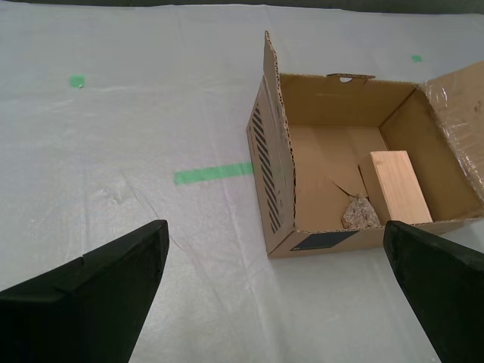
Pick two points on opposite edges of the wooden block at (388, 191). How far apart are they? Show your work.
Physical size ~ 6.8 cm
Edges: (369, 199), (418, 180)
Size in the image = sqrt((418 - 369)**2 + (199 - 180)**2) = 53 px
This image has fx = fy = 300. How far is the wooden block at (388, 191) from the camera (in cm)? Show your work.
Distance = focal length * physical size / size in the image = 300 * 6.8 / 53 = 38.5 cm
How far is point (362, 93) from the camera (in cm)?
40.9
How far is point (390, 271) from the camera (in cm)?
38.8
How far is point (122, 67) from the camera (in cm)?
45.8
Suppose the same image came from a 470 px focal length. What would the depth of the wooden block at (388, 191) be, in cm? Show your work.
Distance = focal length * physical size / size in the image = 470 * 6.8 / 53 = 60.3 cm
